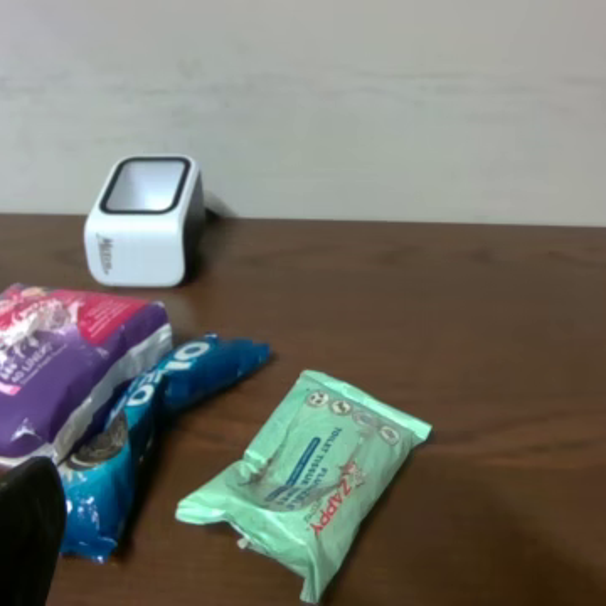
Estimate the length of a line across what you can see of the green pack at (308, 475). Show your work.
Real size ≈ 7.1 cm
Endpoints: (255, 439), (366, 514)
Size in pixels = √((366 - 255)² + (514 - 439)²) = 134 px
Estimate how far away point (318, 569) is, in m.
0.23
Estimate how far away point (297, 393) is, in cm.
31.9
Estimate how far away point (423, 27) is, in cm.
51.0
